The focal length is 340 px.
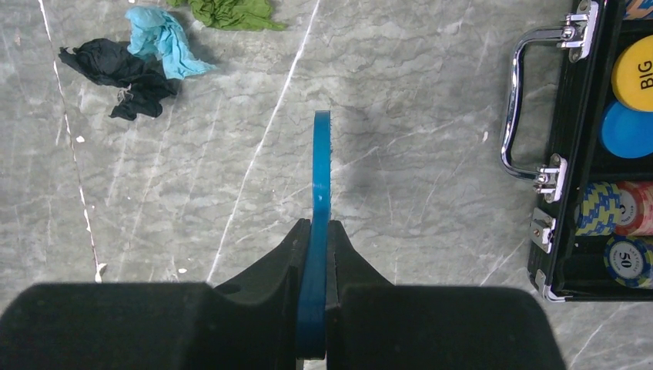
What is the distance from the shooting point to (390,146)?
0.867 ft

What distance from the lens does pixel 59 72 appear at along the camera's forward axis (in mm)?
259

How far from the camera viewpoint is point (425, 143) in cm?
26.2

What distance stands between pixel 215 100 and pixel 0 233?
0.254 meters

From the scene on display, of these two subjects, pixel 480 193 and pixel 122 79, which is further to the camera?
pixel 480 193

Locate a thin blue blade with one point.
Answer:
(319, 177)

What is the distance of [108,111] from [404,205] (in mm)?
254

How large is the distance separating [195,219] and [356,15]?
21.3cm

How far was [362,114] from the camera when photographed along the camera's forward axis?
0.257m

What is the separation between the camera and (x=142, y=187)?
0.288 m

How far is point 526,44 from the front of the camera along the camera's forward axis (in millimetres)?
223

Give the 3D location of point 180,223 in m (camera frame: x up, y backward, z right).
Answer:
(-0.035, -0.298, -0.136)

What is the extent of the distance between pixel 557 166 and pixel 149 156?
12.30 inches

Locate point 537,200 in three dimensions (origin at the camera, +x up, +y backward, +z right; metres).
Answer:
(-0.013, -0.270, 0.167)

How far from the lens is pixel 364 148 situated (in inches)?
10.46

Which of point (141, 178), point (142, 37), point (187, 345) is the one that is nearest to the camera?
point (187, 345)

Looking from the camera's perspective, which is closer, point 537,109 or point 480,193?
point 537,109

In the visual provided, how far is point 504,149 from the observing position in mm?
252
